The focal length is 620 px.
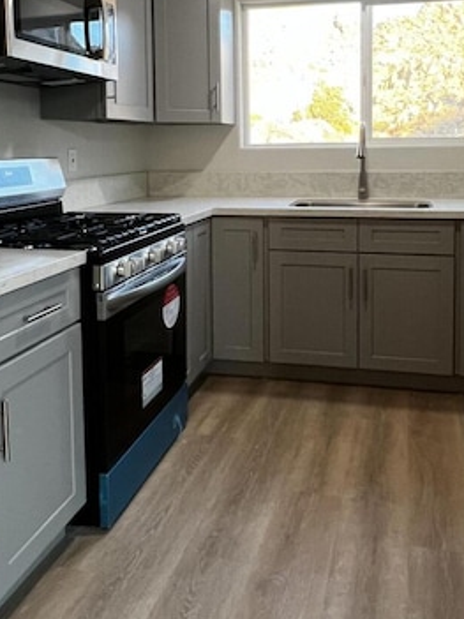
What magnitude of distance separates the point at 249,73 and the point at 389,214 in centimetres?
140

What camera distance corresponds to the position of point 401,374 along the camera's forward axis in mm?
3233

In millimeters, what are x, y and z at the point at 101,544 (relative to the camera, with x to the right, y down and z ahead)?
(-399, 696, 2148)

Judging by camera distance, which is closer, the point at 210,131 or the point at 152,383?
the point at 152,383

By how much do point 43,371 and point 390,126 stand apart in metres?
2.58

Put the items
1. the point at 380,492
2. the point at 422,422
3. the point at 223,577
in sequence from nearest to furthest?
1. the point at 223,577
2. the point at 380,492
3. the point at 422,422

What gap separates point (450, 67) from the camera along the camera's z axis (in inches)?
133

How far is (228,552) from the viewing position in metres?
2.09

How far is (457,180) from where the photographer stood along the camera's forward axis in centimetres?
345

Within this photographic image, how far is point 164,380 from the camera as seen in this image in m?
2.60

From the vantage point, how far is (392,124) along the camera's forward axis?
353 centimetres

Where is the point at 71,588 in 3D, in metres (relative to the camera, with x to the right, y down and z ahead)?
(-0.44, 0.75, 1.96)

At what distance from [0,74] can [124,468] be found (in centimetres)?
152

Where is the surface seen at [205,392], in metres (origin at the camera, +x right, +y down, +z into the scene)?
(-0.13, 0.38, 3.33)

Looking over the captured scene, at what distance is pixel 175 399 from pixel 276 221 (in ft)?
3.40

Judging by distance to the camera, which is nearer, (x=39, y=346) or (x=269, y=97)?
(x=39, y=346)

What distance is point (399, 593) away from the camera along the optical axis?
1.90 metres

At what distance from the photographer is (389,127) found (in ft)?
11.6

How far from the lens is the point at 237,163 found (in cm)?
377

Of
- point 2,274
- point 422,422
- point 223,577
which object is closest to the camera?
point 2,274

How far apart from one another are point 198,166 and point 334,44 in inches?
44.1

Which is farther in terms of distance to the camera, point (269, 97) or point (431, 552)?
point (269, 97)

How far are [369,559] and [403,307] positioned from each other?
1378 millimetres
